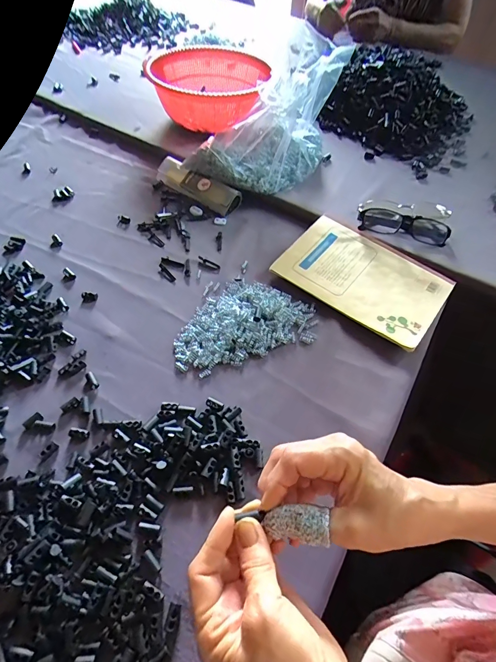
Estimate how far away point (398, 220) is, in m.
0.513
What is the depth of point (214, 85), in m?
0.628
